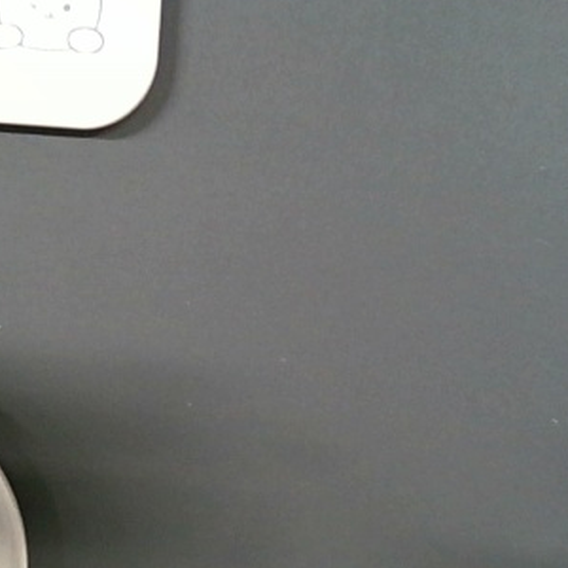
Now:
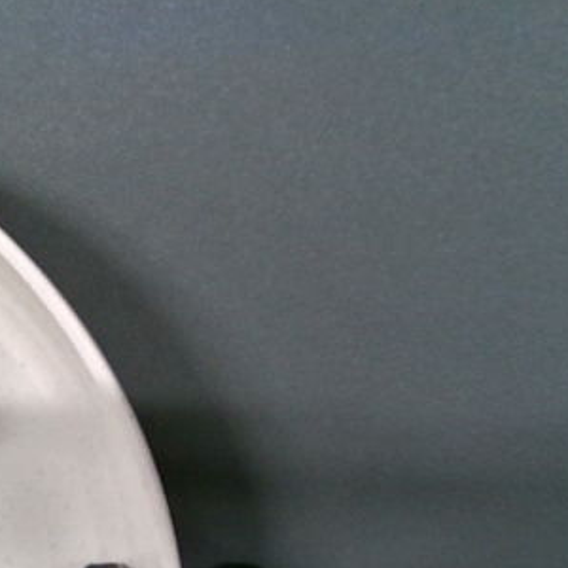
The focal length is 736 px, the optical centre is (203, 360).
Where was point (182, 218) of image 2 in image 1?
[35, 420]
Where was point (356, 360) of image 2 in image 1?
[95, 479]
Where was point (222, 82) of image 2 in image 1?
[52, 374]
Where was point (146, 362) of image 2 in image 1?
[18, 470]
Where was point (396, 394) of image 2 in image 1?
[109, 493]
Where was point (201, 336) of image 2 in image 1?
[40, 463]
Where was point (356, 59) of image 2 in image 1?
[99, 375]
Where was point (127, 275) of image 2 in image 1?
[13, 437]
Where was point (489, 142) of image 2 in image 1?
[143, 411]
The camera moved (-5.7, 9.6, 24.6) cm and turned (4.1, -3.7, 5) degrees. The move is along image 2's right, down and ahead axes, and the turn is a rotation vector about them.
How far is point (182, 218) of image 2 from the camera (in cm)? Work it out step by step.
Match in image 1: (35, 420)
Lens distortion: small
Without the rotation = (35, 420) rotated by (-4.1, 3.7, -5) degrees = (91, 485)
Shift in y = 485 − 218 = 267 px
Pixels from centre = 485 − 360 = 125 px
Depth = (focal length × move down − pixels from centre × move ahead) ÷ shift = (736 × 9.6 − 125 × 24.6) ÷ 267 = (7065.6 − 3075) ÷ 267 = 3990.6 ÷ 267 = 14.9 cm
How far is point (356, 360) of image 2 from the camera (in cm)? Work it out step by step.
Match in image 1: (95, 479)
Lens distortion: small
Without the rotation = (95, 479) rotated by (-4.1, 3.7, -5) degrees = (155, 540)
Shift in x = 155 − 356 = -201 px
Pixels from centre = 155 − 203 = -48 px
Depth = (focal length × move right − pixels from centre × move ahead) ÷ shift = (736 × (-5.7) − (-48) × 24.6) ÷ (-201) = (-4195.2 − (-1180.8)) ÷ (-201) = -3014.4 ÷ (-201) = 15.0 cm
